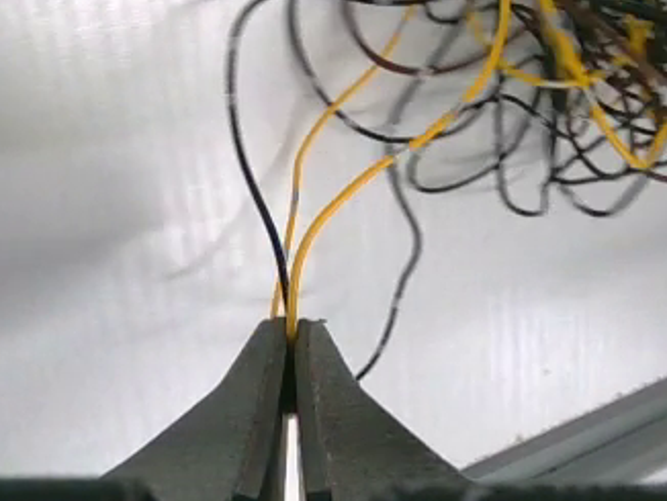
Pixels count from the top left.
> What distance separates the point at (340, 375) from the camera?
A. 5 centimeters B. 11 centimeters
B
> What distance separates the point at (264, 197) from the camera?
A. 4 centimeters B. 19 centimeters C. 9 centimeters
B
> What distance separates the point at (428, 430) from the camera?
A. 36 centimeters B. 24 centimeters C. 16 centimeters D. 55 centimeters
B
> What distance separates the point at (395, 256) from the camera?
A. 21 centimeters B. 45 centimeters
A
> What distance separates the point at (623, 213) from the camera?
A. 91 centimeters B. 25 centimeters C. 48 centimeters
B
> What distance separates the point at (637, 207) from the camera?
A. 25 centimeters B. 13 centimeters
A
